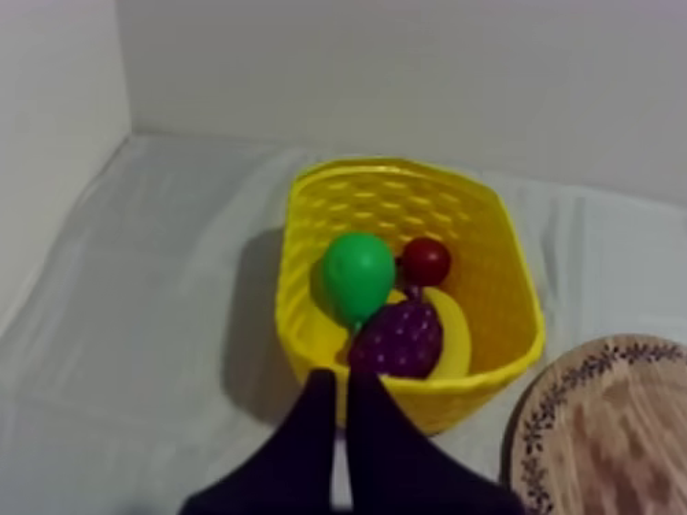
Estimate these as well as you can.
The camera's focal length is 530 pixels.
Q: Where along the depth axis is the spot at pixel x=571, y=338, counting from the camera? (in centimeters)
A: 49.4cm
Q: How much distance separates the camera from the spot at pixel x=679, y=106? (in centimeters)
A: 58.0cm
Q: Of the spot at pixel x=582, y=158 and the spot at pixel x=244, y=438, which has the smaller depth?
A: The spot at pixel x=244, y=438
